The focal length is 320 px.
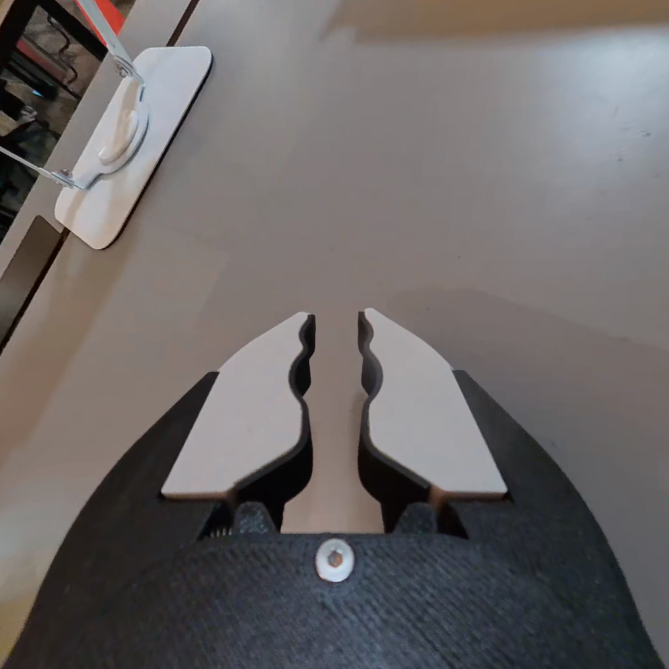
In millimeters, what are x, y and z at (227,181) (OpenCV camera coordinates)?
(-85, -122, 262)

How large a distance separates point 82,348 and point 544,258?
1.183ft

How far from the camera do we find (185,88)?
1.058ft

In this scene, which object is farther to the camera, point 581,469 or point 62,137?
point 62,137

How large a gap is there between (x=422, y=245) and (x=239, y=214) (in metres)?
0.14

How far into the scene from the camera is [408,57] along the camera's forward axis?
206mm

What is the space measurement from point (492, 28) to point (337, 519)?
0.907 feet

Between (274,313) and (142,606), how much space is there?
169mm

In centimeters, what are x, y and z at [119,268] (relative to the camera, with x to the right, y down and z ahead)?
(-19.8, -6.1, 30.4)

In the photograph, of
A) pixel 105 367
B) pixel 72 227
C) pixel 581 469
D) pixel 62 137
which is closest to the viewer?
pixel 581 469

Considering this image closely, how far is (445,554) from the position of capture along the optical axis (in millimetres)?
50

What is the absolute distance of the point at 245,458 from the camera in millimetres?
70

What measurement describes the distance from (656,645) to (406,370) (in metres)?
0.12

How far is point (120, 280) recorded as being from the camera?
11.73 inches

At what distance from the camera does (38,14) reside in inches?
150.56

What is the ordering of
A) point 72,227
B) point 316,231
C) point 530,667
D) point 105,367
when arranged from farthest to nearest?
point 72,227 > point 105,367 > point 316,231 > point 530,667

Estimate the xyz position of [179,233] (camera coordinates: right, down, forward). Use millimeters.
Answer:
(-129, -85, 275)

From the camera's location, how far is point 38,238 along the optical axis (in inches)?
16.15

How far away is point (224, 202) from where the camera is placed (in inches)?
10.12

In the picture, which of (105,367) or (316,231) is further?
(105,367)

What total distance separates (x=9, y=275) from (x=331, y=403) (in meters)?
0.50

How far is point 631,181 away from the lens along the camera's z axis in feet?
0.44

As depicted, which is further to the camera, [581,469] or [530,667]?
[581,469]
